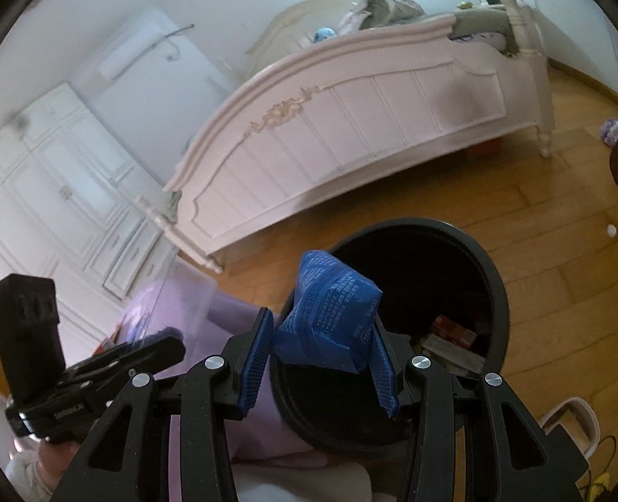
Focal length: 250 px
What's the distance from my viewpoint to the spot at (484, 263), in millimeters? 191 millimeters.
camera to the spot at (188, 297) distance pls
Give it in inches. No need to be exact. 11 inches.
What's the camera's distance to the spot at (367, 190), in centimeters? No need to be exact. 118 centimeters.
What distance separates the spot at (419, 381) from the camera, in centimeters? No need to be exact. 7 centimeters.
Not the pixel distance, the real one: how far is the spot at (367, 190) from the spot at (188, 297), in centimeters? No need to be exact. 106 centimeters.
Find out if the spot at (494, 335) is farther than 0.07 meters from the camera Yes.
